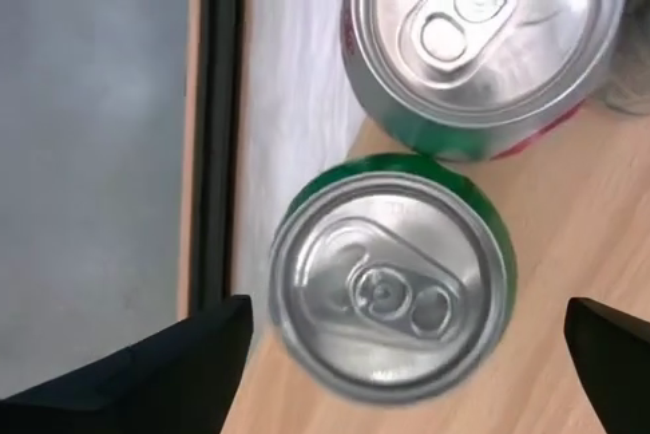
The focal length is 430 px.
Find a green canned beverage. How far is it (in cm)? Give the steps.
Location: (392, 283)
Endpoints: (392, 154), (392, 403)
Apparent size = 403 - 154 = 249 px
Real size ~ 5.7 cm
Depth = focal length * real size / apparent size = 430 * 5.7 / 249 = 9.8 cm
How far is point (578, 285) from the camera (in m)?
0.206
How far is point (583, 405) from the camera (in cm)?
21.2
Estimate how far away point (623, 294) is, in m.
0.203
